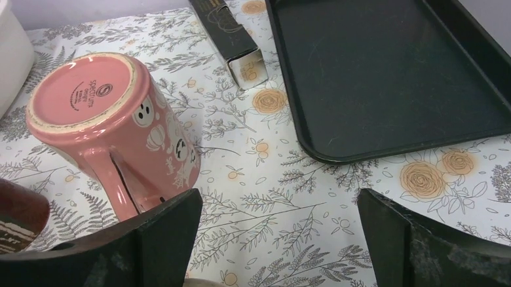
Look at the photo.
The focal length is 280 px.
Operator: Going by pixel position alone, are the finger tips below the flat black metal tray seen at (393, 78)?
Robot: Yes.
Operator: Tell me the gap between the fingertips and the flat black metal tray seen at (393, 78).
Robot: Straight-line range from the fingertips to the flat black metal tray seen at (393, 78): 0.253 m.
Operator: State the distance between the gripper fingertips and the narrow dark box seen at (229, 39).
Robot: From the fingertips, the distance to the narrow dark box seen at (229, 39) comes to 0.239 m.
